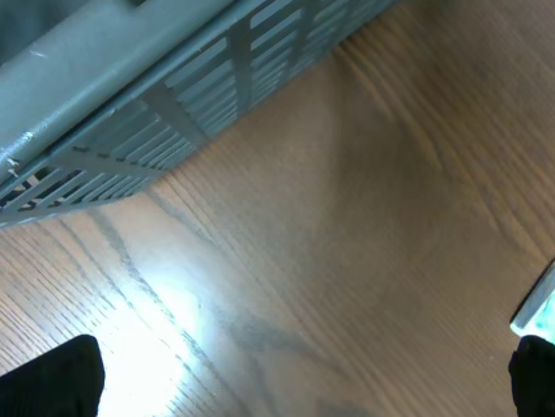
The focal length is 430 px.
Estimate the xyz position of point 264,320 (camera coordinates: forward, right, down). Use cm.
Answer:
(35.5, -1.0, 9.4)

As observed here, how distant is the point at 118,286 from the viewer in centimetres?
35.4

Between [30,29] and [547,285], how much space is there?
46.0 centimetres

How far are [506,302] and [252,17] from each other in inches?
13.25

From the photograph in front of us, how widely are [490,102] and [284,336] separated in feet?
0.893

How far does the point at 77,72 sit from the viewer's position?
81mm

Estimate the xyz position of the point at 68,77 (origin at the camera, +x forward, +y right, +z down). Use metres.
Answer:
(0.081, -0.039, -0.024)

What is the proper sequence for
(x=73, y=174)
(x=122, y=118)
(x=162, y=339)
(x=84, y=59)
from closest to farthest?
(x=84, y=59)
(x=122, y=118)
(x=73, y=174)
(x=162, y=339)

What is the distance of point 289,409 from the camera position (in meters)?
0.354

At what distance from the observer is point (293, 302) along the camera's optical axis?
1.169ft

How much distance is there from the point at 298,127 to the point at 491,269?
21.0 cm

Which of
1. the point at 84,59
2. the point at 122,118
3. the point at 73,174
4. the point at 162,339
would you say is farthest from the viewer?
the point at 162,339

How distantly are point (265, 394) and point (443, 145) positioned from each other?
0.856ft

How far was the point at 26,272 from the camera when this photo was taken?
0.353 meters

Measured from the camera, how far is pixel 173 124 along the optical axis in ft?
0.666

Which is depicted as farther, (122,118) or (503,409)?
(503,409)

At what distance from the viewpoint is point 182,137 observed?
0.249 meters

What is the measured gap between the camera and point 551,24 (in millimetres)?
367

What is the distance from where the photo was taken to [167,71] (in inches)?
3.63

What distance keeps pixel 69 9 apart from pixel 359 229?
0.283 m

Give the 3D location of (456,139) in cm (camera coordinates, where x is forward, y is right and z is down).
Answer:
(36.2, 15.7, -6.1)

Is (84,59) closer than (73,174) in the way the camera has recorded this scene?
Yes
